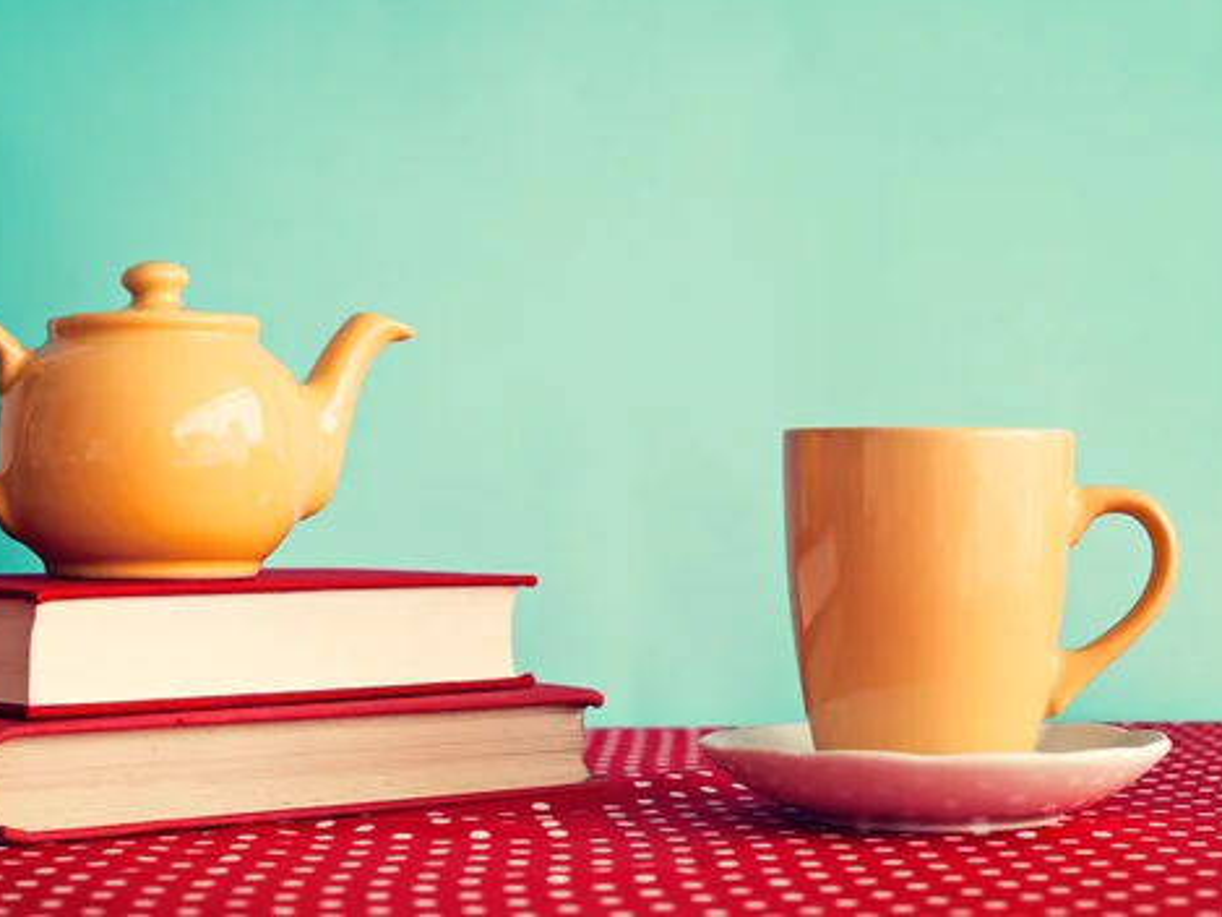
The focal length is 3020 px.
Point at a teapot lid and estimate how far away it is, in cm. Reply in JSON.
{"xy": [152, 306], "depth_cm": 96.7}
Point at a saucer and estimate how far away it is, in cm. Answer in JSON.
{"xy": [939, 777], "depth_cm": 84.0}
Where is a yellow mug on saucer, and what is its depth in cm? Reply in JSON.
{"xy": [947, 584], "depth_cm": 87.3}
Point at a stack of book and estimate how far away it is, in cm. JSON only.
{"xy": [165, 702], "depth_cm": 89.5}
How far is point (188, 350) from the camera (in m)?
0.939
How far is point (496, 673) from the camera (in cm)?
97.1
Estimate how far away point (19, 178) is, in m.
1.246
